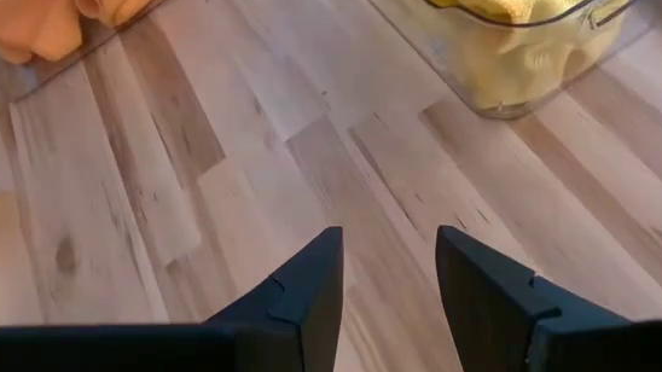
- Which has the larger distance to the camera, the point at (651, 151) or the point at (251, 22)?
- the point at (251, 22)
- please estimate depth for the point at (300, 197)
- 286 millimetres
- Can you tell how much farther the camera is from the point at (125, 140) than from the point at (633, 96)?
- 118 millimetres
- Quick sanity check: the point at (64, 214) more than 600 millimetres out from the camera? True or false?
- false
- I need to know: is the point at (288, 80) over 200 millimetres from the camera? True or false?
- true
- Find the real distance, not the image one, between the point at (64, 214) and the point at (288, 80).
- 222 millimetres
